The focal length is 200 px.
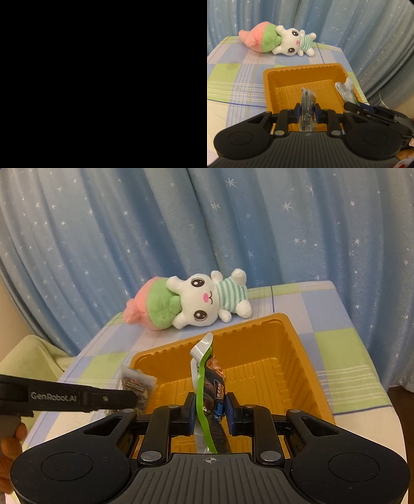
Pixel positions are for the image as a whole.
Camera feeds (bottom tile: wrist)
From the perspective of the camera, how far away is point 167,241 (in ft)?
2.231

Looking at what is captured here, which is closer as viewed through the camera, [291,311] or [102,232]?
[291,311]

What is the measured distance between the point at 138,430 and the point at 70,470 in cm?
4.4

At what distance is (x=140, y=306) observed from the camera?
1.577ft

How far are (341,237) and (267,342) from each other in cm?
49.6

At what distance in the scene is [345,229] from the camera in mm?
466

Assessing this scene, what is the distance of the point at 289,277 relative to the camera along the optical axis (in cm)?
57.2

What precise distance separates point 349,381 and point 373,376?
1.74 inches

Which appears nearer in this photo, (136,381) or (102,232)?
(136,381)

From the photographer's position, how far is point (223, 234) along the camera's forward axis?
0.555 metres

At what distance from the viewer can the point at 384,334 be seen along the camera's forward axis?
22.52 inches

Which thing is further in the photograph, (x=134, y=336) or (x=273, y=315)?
(x=134, y=336)

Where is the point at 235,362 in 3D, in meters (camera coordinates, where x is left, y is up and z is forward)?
(-0.047, -0.044, 0.336)

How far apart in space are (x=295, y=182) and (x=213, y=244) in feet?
1.027

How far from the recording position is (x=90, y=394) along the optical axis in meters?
0.114

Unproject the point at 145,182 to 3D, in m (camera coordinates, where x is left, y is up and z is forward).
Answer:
(0.213, 0.540, 0.540)

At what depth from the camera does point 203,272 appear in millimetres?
606
